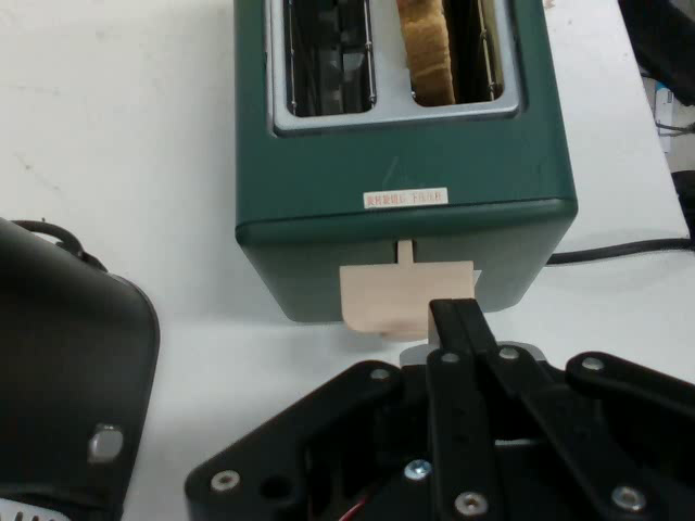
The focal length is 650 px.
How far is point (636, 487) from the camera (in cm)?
9.4
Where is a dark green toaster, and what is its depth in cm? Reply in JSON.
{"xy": [403, 141], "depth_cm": 24.4}
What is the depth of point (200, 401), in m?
0.379
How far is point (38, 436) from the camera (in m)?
0.276
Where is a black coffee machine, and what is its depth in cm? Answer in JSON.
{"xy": [66, 369], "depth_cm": 29.4}
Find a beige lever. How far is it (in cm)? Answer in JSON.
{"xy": [396, 299], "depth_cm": 24.0}
